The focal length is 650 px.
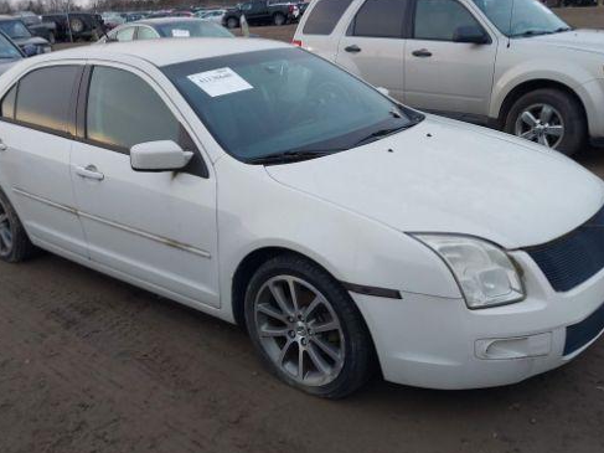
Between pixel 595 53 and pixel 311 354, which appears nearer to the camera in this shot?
pixel 311 354

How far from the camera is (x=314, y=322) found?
3.12m

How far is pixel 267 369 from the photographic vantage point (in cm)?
344

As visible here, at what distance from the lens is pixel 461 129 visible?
4069 millimetres

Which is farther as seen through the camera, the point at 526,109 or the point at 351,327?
the point at 526,109

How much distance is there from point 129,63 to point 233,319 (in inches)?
64.5

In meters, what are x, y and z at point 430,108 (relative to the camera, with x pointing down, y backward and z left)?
(-1.38, -7.70, -1.51)

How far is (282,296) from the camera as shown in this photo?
3.20m

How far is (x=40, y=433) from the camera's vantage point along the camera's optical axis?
3077mm

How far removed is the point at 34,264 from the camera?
16.6 ft

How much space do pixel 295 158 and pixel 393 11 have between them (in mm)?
5150

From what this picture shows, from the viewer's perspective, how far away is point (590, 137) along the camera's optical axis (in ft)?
21.9

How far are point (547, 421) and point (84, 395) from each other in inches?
89.4

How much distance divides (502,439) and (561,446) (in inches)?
9.3

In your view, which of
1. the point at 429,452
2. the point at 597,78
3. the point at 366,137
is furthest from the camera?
the point at 597,78

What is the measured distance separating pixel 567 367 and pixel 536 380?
0.20 metres

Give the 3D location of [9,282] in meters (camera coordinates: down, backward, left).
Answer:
(0.41, -4.77, 2.16)

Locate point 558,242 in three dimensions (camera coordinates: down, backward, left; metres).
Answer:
(0.07, -2.89, -1.13)

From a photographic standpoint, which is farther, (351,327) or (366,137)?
(366,137)

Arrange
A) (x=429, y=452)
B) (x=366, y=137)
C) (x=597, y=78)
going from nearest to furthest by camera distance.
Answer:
(x=429, y=452) → (x=366, y=137) → (x=597, y=78)

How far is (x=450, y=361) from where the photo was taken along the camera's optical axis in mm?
2776

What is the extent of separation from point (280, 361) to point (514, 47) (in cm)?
501

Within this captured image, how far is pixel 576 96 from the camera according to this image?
6.69 meters
